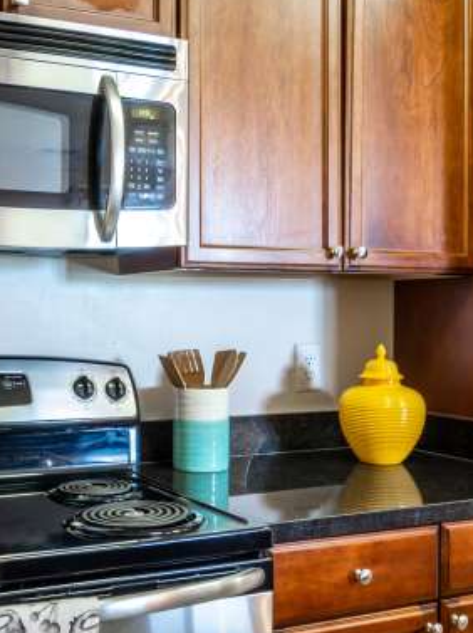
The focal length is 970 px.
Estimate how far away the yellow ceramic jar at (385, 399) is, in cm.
229.3
